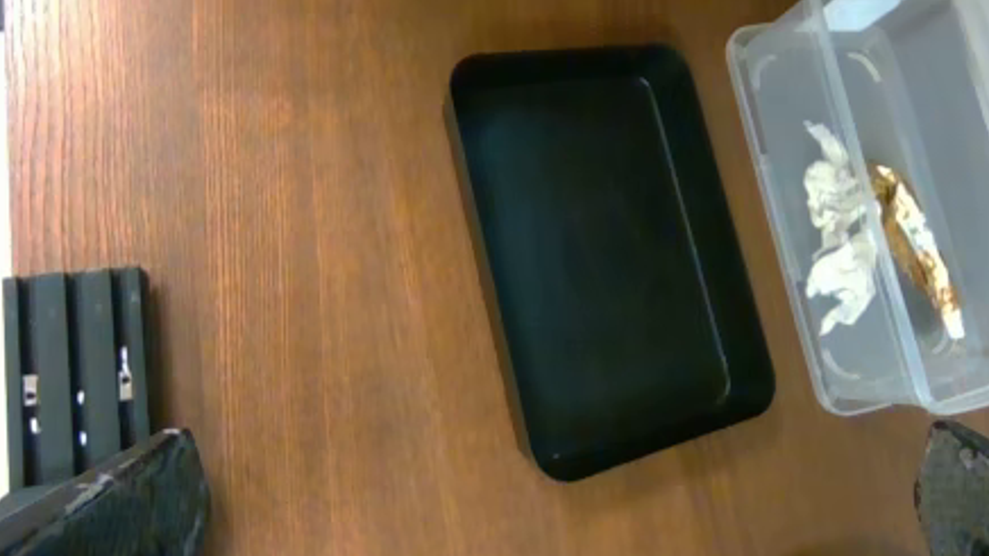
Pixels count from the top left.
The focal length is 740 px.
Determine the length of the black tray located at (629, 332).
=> It measures roughly 28.0 centimetres.
